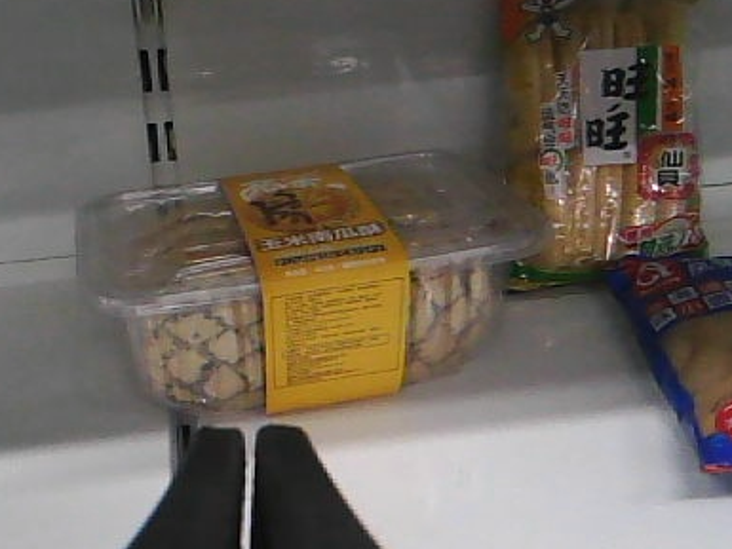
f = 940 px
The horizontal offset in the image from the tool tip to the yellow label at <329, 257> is 0.04 metres to the right.
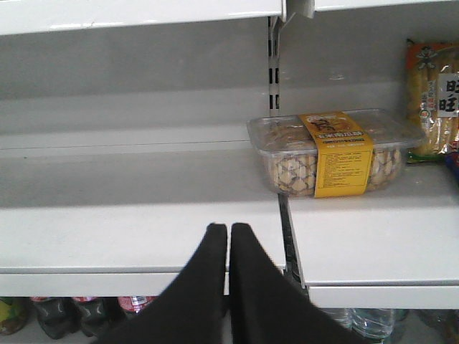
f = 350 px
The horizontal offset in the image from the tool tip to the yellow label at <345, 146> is 0.16 metres to the right.
